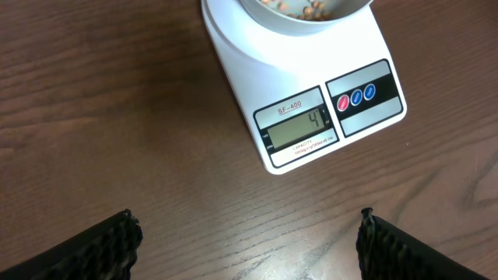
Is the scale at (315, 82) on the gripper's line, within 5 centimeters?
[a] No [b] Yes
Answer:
[a] No
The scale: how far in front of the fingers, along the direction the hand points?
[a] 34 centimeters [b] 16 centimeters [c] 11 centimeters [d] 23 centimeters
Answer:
[b] 16 centimeters
